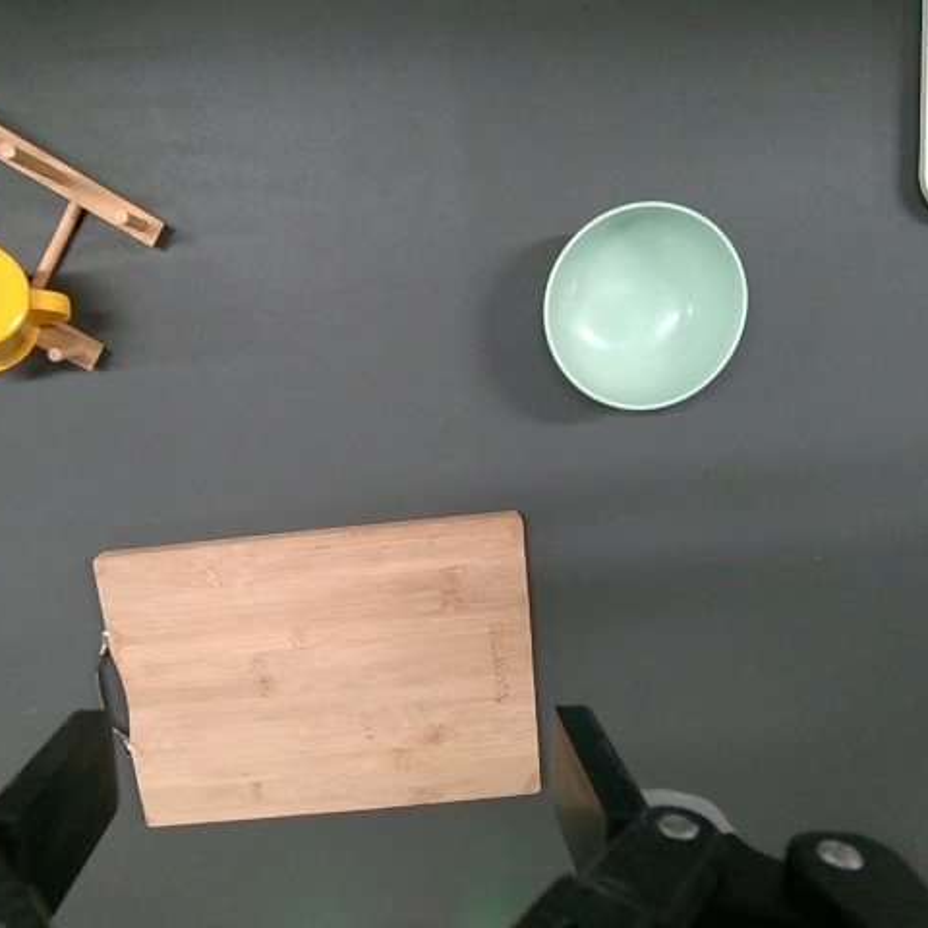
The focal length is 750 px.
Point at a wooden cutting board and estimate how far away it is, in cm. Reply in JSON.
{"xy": [341, 667], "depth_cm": 59.1}
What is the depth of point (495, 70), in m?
0.515
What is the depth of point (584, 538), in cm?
58.1
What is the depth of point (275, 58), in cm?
51.4
